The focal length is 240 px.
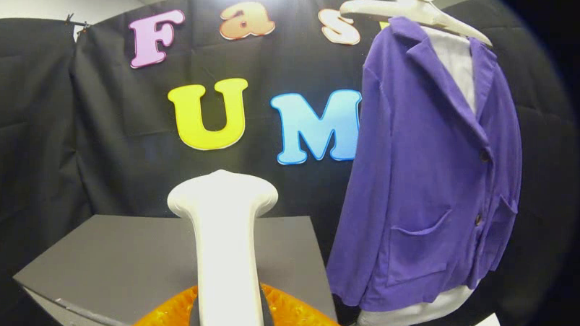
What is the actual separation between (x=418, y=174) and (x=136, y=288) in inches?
17.59

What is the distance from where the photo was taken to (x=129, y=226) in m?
0.386

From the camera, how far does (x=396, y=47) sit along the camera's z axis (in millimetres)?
309

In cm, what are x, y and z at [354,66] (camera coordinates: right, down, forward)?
(28.2, -44.6, 87.0)

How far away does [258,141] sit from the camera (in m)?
0.867

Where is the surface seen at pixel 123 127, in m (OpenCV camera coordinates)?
(-0.636, -0.182, 0.751)

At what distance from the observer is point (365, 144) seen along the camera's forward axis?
37.1 cm

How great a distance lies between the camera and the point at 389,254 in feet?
1.183

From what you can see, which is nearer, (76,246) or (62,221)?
(76,246)

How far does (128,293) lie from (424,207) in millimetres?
461

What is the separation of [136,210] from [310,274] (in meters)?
0.838

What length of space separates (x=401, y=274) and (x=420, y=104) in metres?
0.334

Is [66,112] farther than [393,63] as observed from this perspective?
Yes

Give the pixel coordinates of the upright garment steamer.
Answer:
[226, 278]

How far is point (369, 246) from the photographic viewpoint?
0.375m

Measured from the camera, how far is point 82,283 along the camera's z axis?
19.2 centimetres

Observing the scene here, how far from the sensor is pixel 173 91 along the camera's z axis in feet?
2.569

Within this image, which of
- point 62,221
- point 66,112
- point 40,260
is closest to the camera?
point 40,260
